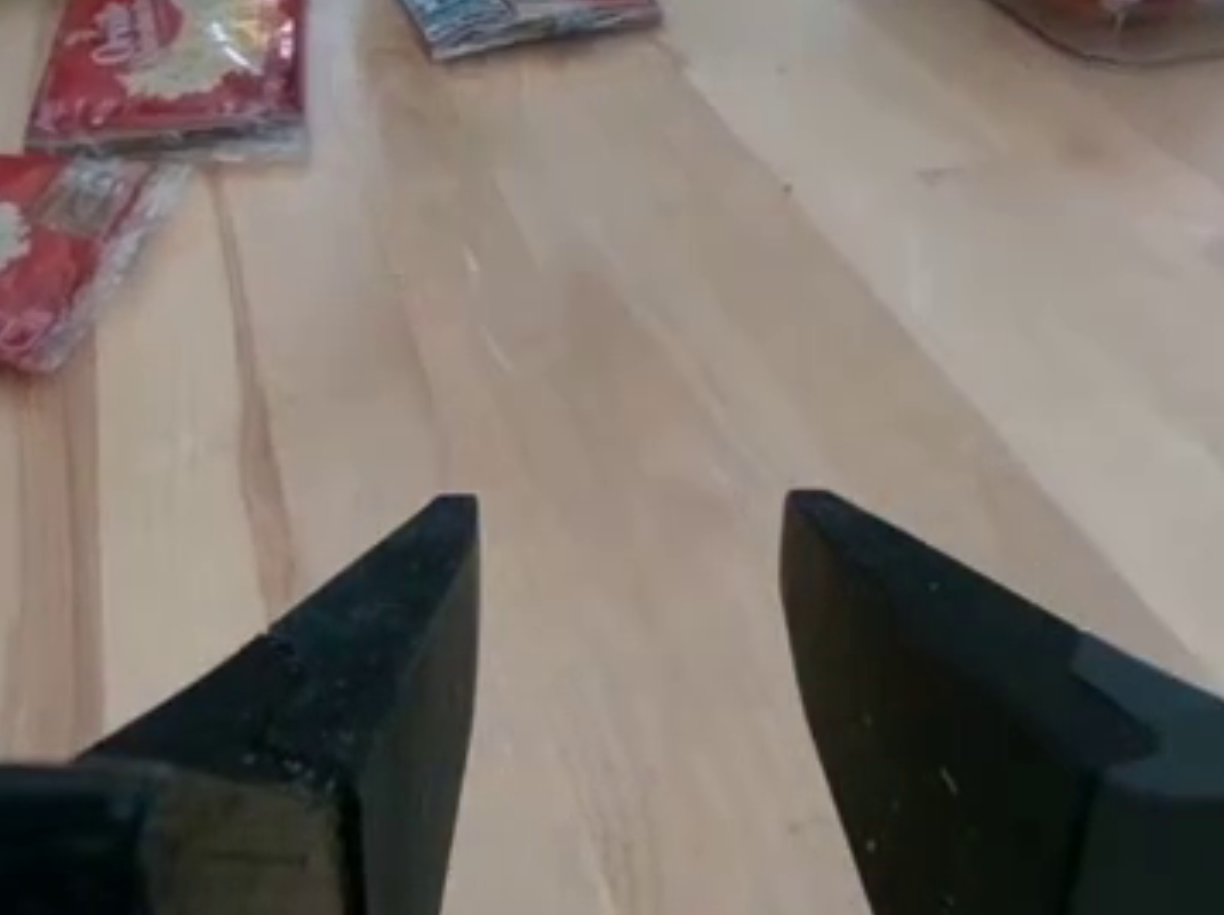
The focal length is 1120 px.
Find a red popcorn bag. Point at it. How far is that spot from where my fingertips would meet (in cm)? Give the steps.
Where the fingertips would meet: pixel (631, 536), depth ~ 10.9 cm
Red popcorn bag: pixel (176, 46), depth ~ 45.3 cm
Forward = object depth - fingertip depth = 45.3 - 10.9 = 34.4 cm
Right of the fingertips ~ -15.2 cm
Down from the fingertips ~ -14.1 cm
Total distance = sqrt(forward**2 + right**2 + down**2) = sqrt(34.4**2 + (-15.2)**2 + (-14.1)**2) = 40.2 cm
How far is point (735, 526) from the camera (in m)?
0.277
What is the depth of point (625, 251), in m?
0.362
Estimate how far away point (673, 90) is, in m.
0.439
